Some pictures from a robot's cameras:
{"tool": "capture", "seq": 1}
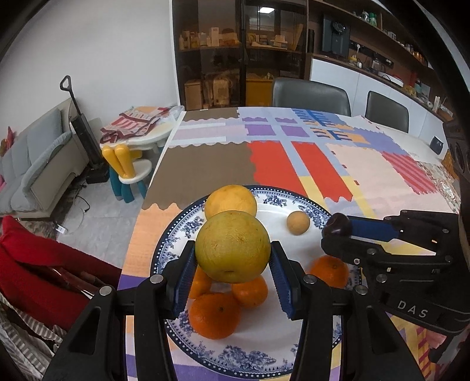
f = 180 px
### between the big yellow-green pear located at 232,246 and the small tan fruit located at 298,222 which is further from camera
the small tan fruit

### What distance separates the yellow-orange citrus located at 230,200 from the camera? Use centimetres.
about 16.8 cm

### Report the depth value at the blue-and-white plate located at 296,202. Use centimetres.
about 21.7 cm

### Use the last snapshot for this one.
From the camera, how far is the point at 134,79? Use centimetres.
about 106.4 cm

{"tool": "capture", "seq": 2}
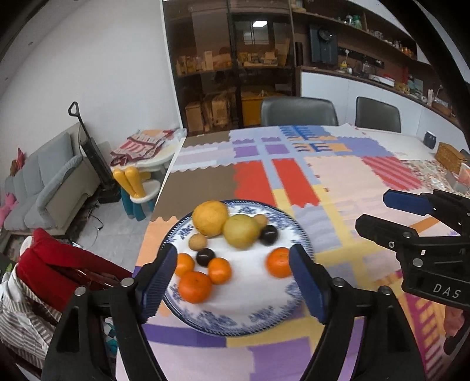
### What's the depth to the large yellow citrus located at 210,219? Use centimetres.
about 24.1 cm

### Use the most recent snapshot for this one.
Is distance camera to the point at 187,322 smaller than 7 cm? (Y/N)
N

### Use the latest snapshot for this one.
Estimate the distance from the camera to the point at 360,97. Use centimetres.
about 69.1 cm

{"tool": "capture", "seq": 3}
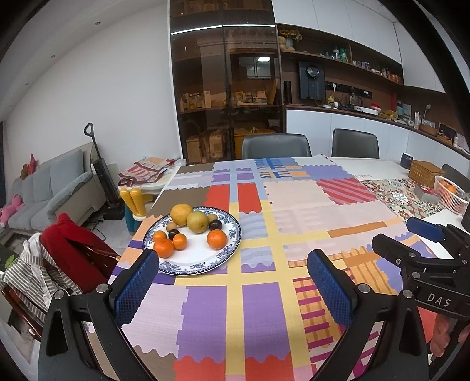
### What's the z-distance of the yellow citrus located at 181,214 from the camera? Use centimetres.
about 39.0 cm

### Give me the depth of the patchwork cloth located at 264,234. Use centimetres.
about 37.5 cm

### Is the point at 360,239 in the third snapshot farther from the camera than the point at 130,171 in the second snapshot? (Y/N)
N

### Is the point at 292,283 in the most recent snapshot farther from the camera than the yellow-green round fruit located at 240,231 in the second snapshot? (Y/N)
Y

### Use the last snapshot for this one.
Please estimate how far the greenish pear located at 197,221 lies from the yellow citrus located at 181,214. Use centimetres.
about 4.7 cm

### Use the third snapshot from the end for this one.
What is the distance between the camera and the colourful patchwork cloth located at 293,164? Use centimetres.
about 29.6 cm

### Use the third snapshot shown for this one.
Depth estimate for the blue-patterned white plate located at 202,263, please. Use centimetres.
about 30.3 cm

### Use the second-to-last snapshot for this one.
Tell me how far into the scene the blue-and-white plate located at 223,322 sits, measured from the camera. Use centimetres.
about 16.4 cm

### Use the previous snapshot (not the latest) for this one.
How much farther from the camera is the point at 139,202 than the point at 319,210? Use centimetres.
about 87.2 cm

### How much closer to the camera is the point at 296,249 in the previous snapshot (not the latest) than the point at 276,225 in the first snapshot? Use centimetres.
9.9 cm

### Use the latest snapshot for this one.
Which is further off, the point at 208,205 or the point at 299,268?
the point at 208,205

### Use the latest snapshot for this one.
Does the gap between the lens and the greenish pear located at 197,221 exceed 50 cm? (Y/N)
N

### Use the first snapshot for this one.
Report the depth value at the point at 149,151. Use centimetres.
about 111.7 cm

